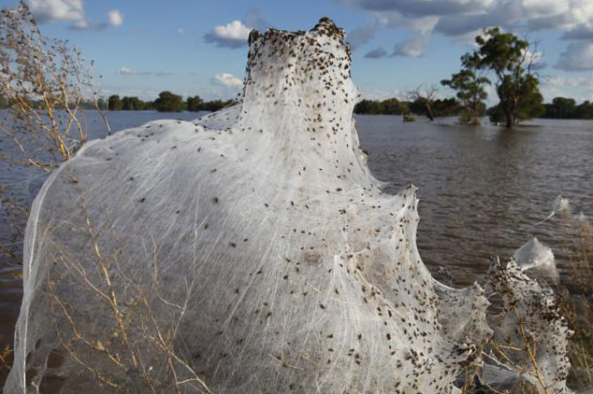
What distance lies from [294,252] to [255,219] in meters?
0.33

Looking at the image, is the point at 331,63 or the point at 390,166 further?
the point at 390,166

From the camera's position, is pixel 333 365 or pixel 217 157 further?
pixel 217 157

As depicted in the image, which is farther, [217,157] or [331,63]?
[331,63]

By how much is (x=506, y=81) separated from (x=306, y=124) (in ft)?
190

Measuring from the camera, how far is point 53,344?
2966 mm

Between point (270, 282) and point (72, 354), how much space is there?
49.6 inches

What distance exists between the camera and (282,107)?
151 inches

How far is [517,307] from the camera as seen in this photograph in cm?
469

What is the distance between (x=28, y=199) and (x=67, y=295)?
7182 millimetres

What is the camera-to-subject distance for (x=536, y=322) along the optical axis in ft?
13.9

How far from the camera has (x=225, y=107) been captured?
4.56 meters

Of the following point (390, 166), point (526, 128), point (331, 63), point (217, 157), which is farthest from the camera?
point (526, 128)

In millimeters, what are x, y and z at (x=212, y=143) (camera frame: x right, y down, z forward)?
(-610, -393, 3513)

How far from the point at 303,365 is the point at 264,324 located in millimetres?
333

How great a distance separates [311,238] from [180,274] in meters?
0.86

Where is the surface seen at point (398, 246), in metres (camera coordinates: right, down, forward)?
(0.79, 0.38, 3.65)

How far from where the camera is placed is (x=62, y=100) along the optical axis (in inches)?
160

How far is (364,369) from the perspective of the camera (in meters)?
2.83

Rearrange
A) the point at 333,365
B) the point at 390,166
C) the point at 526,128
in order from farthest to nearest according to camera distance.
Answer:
the point at 526,128, the point at 390,166, the point at 333,365

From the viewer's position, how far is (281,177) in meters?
3.51

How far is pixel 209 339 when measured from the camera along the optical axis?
289 centimetres

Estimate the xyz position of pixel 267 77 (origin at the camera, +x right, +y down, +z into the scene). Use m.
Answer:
(-0.24, -0.97, 3.92)
